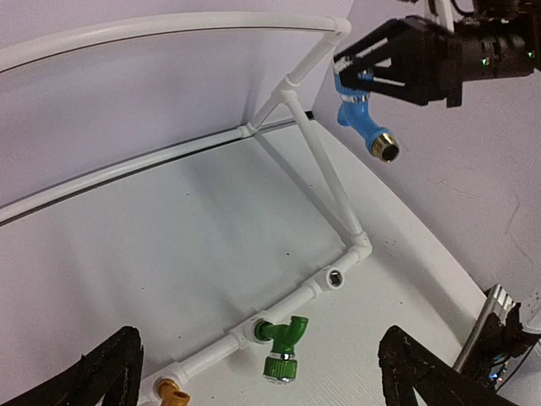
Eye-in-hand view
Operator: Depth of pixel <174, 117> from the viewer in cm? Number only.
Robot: 58.3
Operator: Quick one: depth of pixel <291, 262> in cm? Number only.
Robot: 50.9
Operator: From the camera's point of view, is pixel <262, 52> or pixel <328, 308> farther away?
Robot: pixel <262, 52>
